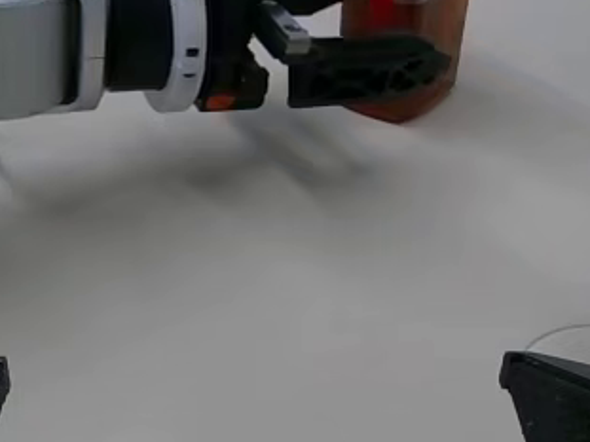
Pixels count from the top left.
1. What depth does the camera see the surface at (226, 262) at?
~28.5 cm.
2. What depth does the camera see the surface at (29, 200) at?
~32.1 cm.
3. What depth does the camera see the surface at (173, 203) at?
~31.7 cm.
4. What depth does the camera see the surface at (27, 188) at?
~32.8 cm.
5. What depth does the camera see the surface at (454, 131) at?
~36.2 cm.
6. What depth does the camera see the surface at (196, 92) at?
~31.2 cm.
